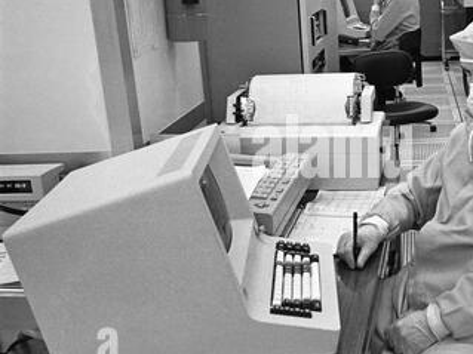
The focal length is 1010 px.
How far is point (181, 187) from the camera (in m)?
2.273
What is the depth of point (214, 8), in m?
4.137
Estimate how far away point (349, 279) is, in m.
2.853
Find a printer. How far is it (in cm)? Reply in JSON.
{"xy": [310, 126], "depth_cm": 360.5}
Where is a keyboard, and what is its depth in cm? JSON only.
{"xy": [280, 191], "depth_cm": 311.6}
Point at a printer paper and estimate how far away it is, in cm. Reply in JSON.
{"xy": [301, 98], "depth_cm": 369.4}
